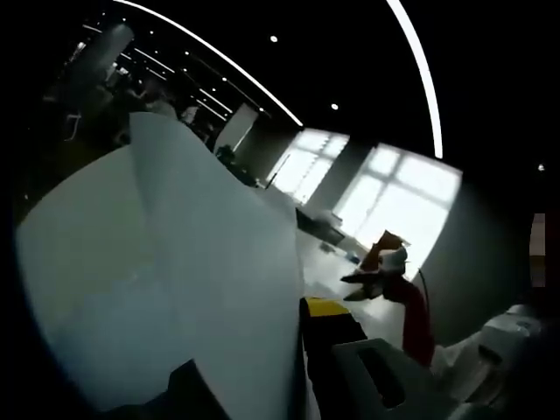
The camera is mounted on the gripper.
* **sensor-to-surface at <448, 165> distance:** 208 centimetres.
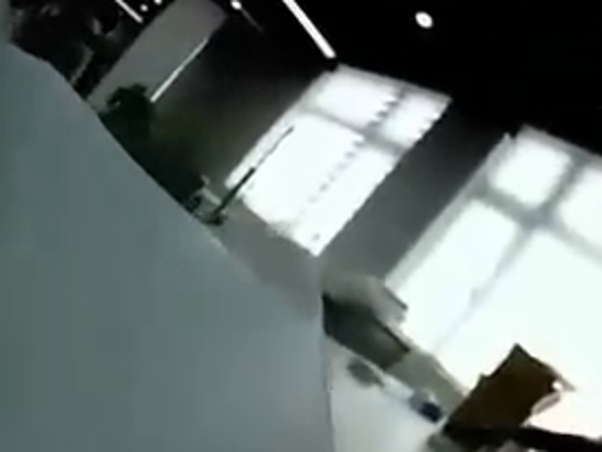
* **sensor-to-surface at <414, 147> distance:** 362 centimetres.
